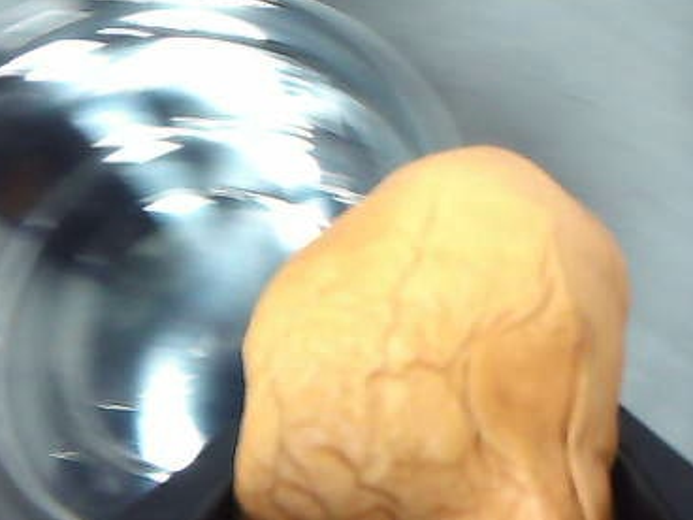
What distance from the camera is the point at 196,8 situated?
32.3 centimetres

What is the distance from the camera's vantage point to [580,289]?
0.308ft

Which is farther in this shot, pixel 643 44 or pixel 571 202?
pixel 643 44

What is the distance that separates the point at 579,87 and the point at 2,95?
277 millimetres

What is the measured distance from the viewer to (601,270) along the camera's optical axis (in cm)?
9.7

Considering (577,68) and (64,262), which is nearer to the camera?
(64,262)

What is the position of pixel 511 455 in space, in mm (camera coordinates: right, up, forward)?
(17, -20, 88)

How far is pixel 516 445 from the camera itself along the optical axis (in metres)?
0.09

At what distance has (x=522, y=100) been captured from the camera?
447 mm

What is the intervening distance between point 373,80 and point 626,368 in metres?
0.19

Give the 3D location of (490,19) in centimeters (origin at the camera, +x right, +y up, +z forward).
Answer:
(8.0, 13.4, 46.6)

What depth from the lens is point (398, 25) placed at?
47.4cm

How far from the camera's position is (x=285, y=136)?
14.66 inches

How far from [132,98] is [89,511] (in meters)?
0.17

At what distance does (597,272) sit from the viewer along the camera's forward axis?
9.7cm

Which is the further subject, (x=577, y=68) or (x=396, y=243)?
(x=577, y=68)

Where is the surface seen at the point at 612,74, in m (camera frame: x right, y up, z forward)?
(0.143, 0.100, 0.443)

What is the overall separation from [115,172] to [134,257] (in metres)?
0.04

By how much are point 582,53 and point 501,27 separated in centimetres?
4.7

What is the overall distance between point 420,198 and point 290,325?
21 millimetres

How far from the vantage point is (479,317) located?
0.09 meters

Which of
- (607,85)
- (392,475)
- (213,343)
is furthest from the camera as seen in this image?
(607,85)

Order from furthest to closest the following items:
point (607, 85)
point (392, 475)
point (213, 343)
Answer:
point (607, 85)
point (213, 343)
point (392, 475)
